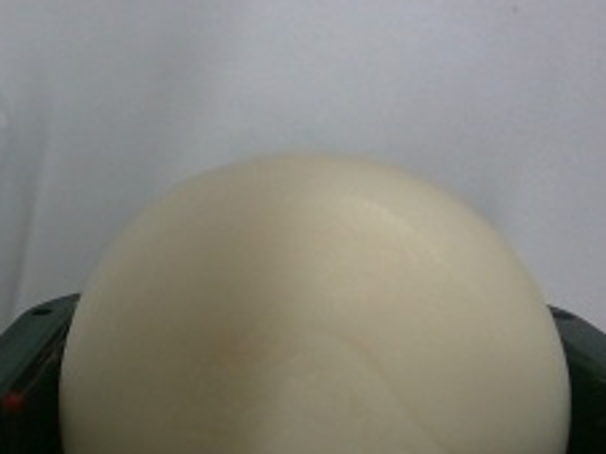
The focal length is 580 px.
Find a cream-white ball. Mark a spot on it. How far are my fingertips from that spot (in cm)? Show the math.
Where the fingertips would meet: pixel (289, 354), depth ≈ 11.4 cm
Cream-white ball: pixel (316, 404), depth ≈ 6.7 cm
Ahead = object depth - fingertip depth = 6.7 - 11.4 = -4.7 cm
Right of the fingertips ≈ -0.1 cm
Down from the fingertips ≈ 0.3 cm
Straight-line distance = √(ahead² + right² + down²) = √((-4.7)² + (-0.1)² + 0.3²) = 4.7 cm
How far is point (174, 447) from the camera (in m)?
0.07
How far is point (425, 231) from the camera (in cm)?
6.8
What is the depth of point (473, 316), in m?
0.07
